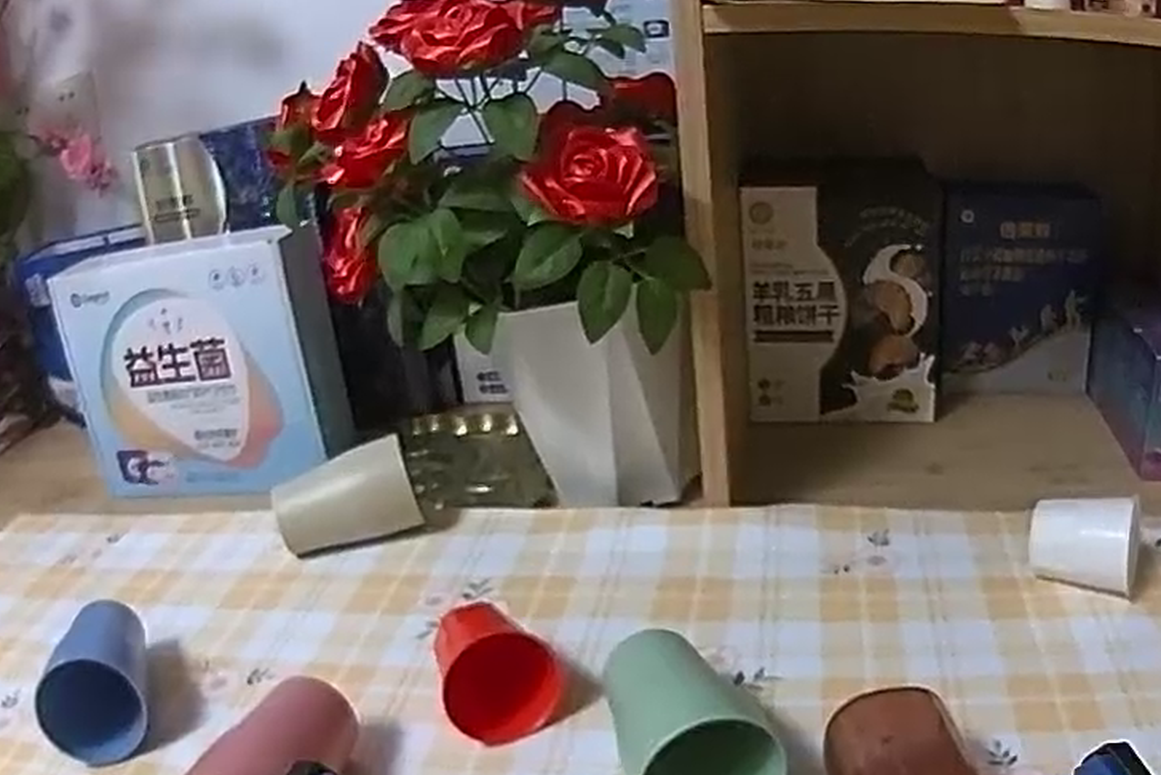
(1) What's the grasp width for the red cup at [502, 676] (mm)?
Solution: 64
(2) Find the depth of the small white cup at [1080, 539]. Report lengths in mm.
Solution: 578
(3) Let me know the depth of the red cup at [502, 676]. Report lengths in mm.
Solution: 519
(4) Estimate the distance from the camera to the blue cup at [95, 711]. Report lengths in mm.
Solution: 509
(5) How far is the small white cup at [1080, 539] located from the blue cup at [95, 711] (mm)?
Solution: 613
